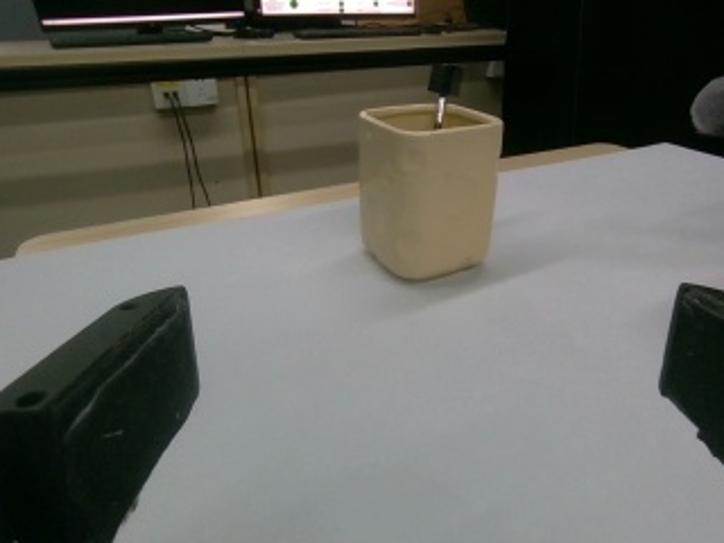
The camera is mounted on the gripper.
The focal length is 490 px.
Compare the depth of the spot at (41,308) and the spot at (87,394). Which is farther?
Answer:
spot at (41,308)
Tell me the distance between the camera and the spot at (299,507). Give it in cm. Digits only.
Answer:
20.1
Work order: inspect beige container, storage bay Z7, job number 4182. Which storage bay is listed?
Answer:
Bay Z7
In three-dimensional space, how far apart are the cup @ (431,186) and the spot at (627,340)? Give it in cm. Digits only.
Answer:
15.3
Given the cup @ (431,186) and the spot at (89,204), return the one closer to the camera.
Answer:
cup @ (431,186)
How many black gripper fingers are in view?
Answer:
There are two black gripper fingers in view.
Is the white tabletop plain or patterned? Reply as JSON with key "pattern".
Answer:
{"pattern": "plain"}
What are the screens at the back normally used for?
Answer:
Displaying a computer's output
